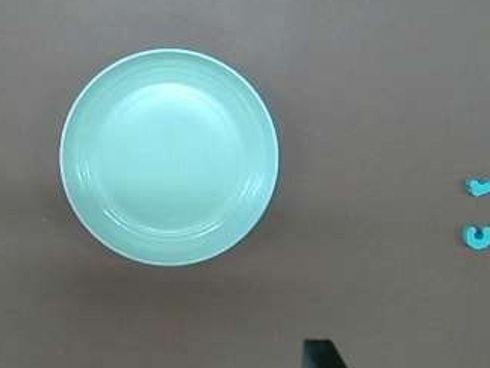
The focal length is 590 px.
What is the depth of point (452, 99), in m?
0.547
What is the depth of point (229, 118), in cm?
54.1
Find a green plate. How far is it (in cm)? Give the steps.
Position in the image: (167, 155)
Edges: (59, 157), (279, 157)
Span in pixels = 279 − 59 = 220 px
True span ≈ 19.8 cm
Distance from the camera = focal length × true span ÷ span in pixels = 590 × 19.8 ÷ 220 = 53.1 cm
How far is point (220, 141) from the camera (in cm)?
54.6
